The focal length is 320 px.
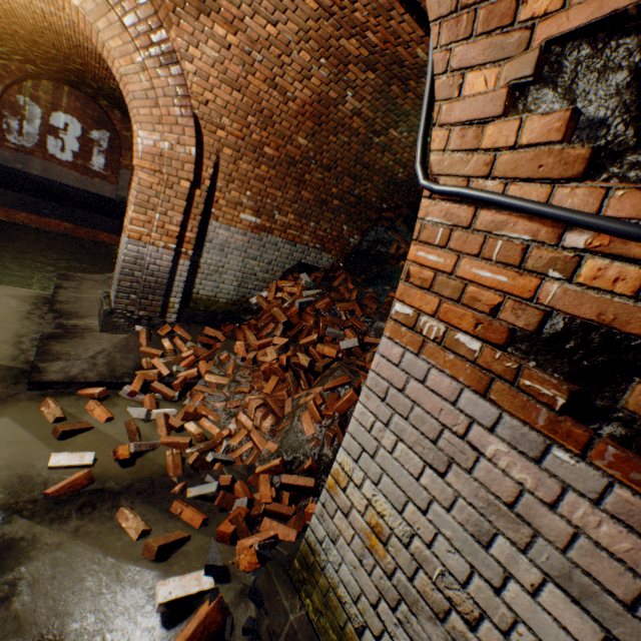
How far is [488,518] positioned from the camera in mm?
1112

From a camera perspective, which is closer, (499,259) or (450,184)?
(499,259)

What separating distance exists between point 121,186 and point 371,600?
19.7m

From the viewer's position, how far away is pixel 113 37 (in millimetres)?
3746

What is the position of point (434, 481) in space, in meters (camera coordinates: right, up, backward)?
(0.46, -0.64, -1.28)

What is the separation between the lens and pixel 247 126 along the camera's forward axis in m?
4.71

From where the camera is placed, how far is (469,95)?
120 centimetres

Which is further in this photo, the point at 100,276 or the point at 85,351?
the point at 100,276

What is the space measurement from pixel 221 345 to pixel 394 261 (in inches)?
136

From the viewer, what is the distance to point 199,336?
208 inches

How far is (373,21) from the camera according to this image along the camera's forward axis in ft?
10.4

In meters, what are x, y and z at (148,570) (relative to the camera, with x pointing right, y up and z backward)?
(-1.12, -1.63, -2.09)

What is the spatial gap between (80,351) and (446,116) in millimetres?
4933

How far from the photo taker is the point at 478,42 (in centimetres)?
116

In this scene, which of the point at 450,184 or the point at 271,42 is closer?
the point at 450,184

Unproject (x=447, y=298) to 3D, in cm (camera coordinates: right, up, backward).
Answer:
(52, 9, -131)

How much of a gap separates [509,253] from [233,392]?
3.70m

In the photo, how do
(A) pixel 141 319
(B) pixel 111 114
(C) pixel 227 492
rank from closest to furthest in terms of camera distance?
(C) pixel 227 492, (A) pixel 141 319, (B) pixel 111 114

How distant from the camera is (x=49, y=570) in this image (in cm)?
201

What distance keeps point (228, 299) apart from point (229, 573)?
4542 mm

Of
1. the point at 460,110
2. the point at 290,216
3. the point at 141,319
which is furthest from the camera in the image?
the point at 290,216

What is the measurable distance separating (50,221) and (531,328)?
18.2 m

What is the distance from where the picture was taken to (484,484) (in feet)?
3.72
